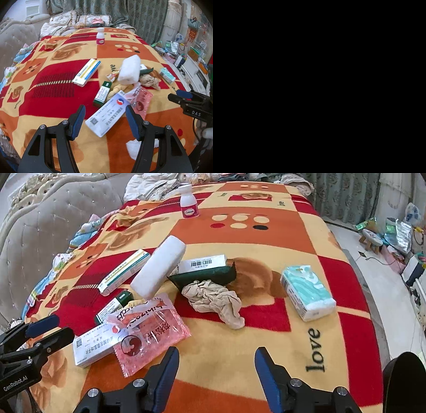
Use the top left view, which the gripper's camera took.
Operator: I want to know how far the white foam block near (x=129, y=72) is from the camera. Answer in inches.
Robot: 7.9in.
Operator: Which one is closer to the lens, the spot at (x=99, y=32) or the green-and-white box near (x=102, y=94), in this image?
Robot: The green-and-white box near (x=102, y=94).
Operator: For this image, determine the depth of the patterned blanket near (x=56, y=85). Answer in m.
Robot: 0.234m.
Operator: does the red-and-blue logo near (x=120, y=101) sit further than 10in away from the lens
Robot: No.
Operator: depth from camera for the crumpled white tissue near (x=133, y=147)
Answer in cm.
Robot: 11.7cm.
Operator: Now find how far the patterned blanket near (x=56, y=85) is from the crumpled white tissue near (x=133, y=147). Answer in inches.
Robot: 10.7in.
